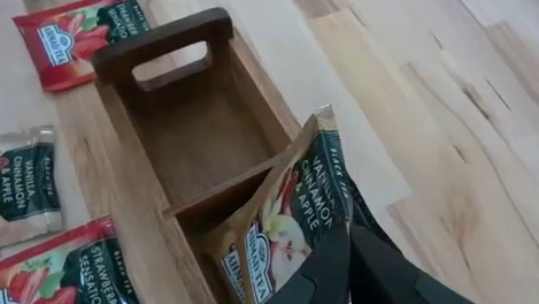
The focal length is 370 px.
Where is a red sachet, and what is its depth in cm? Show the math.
Position in the image: (69, 31)
Edges: (31, 56), (145, 19)
Apparent span = sqrt((145 - 31)^2 + (56 - 19)^2) = 120 px
True span ≈ 7.4 cm
Depth = focal length * true span / apparent span = 370 * 7.4 / 120 = 22.8 cm
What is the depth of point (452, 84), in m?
0.268
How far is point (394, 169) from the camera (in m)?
0.236
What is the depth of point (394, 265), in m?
0.079
